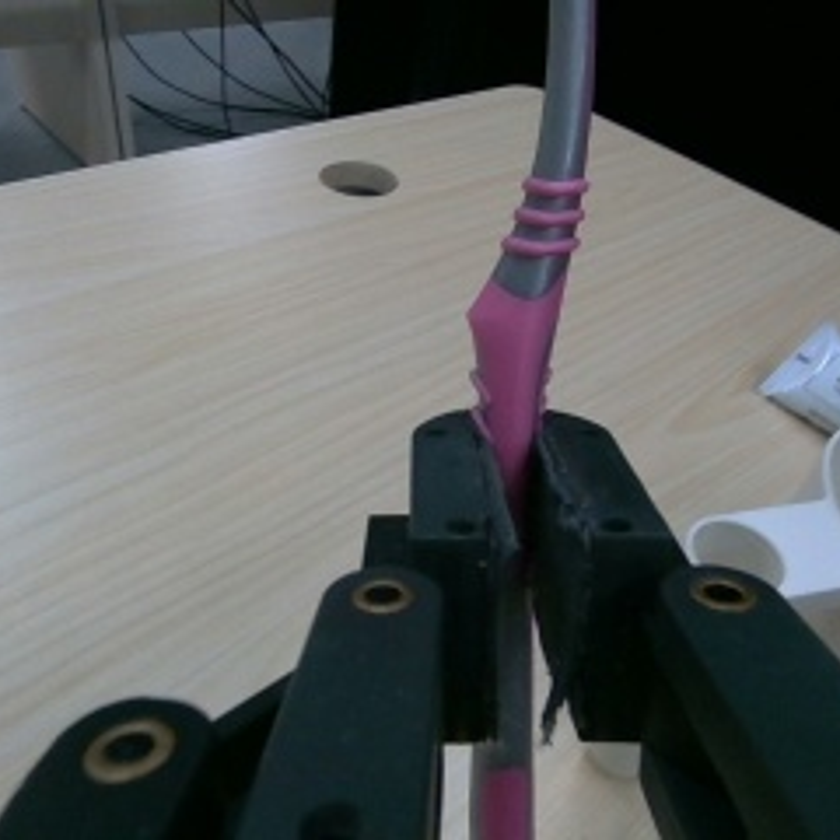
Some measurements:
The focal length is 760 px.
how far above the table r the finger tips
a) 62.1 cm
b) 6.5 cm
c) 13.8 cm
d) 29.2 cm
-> c) 13.8 cm
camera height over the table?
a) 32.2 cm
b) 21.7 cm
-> b) 21.7 cm
